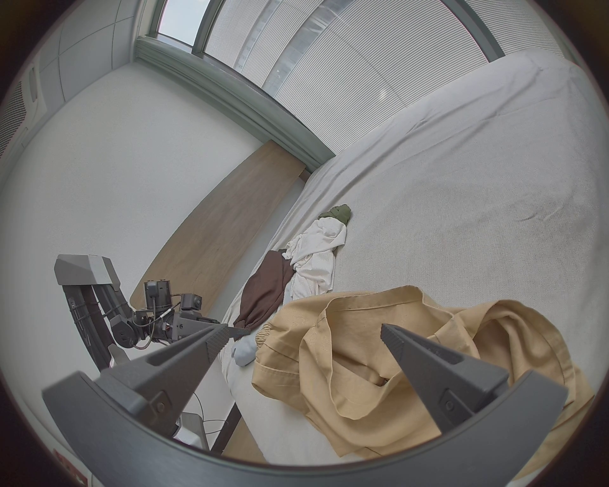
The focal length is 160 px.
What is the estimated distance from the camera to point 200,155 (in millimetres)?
949

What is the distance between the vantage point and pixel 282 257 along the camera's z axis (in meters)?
0.582

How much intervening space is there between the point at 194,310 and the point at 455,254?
1.401ft

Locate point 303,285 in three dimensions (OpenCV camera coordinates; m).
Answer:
(-0.001, 0.096, 0.382)

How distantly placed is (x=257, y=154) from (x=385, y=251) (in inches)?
47.40

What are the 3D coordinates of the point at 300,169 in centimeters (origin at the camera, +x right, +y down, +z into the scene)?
(-2.5, -62.6, 131.5)

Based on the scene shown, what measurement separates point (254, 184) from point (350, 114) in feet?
2.721

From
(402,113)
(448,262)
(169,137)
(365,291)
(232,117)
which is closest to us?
(448,262)

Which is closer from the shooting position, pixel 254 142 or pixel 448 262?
pixel 448 262

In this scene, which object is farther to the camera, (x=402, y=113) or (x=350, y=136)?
(x=350, y=136)

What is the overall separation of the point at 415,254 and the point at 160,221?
113.1 cm

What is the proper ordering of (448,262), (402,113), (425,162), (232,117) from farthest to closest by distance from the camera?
(232,117), (402,113), (425,162), (448,262)

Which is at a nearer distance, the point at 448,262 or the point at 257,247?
the point at 448,262

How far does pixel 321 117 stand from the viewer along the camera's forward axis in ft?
3.400

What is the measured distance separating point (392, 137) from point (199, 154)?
1.184m

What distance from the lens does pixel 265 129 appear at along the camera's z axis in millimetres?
1146

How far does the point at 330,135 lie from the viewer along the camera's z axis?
3.691 ft

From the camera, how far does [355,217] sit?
17.09 inches

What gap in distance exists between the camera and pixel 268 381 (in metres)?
0.179

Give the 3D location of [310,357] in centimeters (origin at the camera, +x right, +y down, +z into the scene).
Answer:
(0.7, 13.6, 17.4)

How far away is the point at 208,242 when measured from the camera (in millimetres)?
834

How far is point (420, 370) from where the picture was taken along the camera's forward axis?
51 millimetres

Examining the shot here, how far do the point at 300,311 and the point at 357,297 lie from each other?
9.8 centimetres
